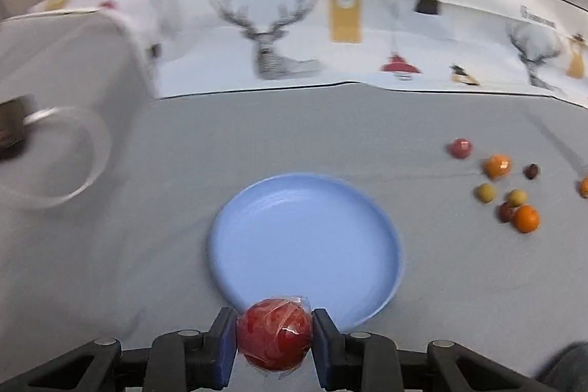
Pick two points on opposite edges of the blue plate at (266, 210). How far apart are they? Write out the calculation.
True size ≈ 20.3 cm
Opposite edges: (210, 231), (401, 264)
Size in pixels = sqrt((401 - 210)^2 + (264 - 231)^2) = 194 px
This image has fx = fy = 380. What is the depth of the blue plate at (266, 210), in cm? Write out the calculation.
Depth = focal length * true size / size in pixels = 380 * 20.3 / 194 = 39.8 cm
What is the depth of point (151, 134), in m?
0.503
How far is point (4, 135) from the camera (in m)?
0.260
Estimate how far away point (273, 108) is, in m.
0.566
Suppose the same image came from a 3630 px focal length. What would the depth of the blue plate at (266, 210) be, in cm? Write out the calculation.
Depth = focal length * true size / size in pixels = 3630 * 20.3 / 194 = 379.8 cm
